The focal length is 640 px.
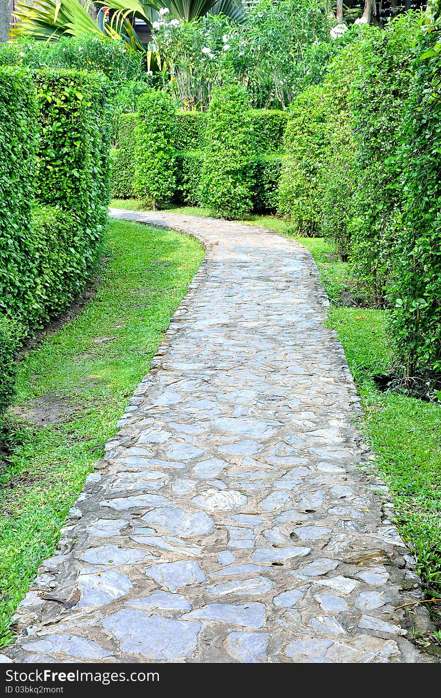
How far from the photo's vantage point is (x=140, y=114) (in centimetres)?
1475

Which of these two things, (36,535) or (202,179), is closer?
(36,535)

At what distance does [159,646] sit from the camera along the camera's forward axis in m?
2.62

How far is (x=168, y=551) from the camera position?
10.8 feet

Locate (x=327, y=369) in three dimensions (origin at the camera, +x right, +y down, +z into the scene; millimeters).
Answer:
(976, 182, 5812)

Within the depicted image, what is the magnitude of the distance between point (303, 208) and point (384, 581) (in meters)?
9.53

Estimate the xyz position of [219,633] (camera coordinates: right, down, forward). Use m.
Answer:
(0.00, 1.20, 2.70)

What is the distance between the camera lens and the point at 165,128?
48.6ft

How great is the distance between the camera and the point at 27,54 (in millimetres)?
18188

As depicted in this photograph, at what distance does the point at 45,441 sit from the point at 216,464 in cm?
138

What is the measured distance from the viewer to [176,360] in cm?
610

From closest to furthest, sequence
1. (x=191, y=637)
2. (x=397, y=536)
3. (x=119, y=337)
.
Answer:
(x=191, y=637) → (x=397, y=536) → (x=119, y=337)

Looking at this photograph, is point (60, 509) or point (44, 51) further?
point (44, 51)

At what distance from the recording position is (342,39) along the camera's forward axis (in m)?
14.7

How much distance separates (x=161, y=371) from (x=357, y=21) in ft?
42.4

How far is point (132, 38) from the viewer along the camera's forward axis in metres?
21.5

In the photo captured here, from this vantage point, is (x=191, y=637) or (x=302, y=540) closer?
(x=191, y=637)

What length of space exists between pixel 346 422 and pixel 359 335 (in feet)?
7.03

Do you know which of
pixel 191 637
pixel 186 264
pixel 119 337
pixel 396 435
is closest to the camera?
pixel 191 637

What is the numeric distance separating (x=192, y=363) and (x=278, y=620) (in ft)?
11.2

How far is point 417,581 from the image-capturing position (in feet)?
9.88

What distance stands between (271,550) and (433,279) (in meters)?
2.58

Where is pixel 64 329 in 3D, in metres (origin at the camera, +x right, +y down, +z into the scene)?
(-1.79, -0.22, 7.34)
